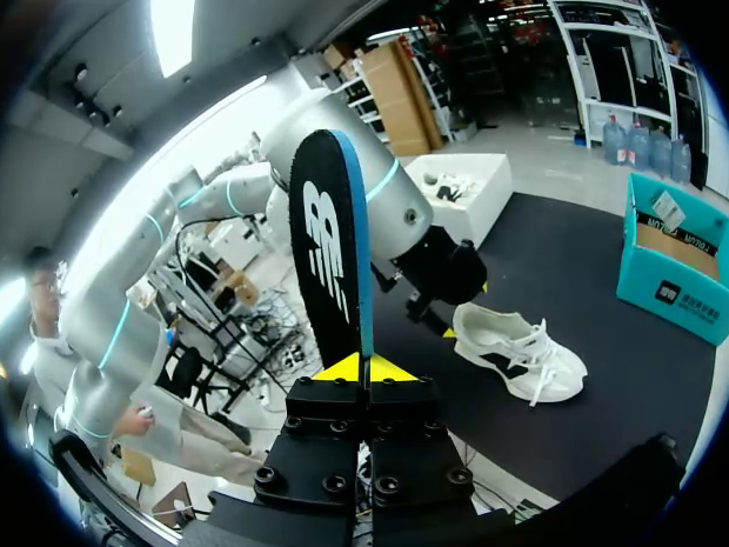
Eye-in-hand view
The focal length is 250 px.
The vector from the spot at pixel (515,309) to the shoe seen at (517,357) has a length of 6.5 inches.
The vector from the spot at pixel (449,315) to the spot at pixel (501,315) has a length of 6.5 inches.
The vector from the spot at pixel (432,94) to the spot at pixel (513,381) has a length of 141.8 inches.
The vector from the spot at pixel (252,93) to the spot at pixel (261,374) has a length of 181.5 inches.
The camera depth at the shoe seen at (517,357) is 13.1 inches.
